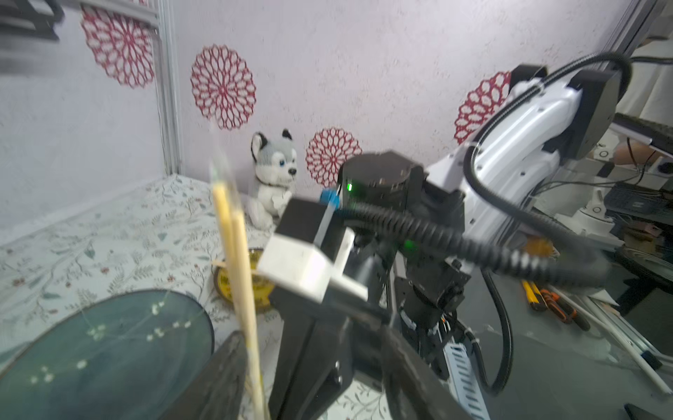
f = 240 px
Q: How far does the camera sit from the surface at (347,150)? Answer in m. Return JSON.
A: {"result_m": 0.679}
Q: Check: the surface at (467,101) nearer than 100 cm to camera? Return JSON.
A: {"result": true}
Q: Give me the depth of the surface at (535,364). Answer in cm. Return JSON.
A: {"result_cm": 41.9}
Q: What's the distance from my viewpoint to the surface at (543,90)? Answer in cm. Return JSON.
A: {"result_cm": 27.1}
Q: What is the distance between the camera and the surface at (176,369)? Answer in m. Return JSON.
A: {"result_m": 0.292}
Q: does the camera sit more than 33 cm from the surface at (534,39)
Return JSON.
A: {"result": true}
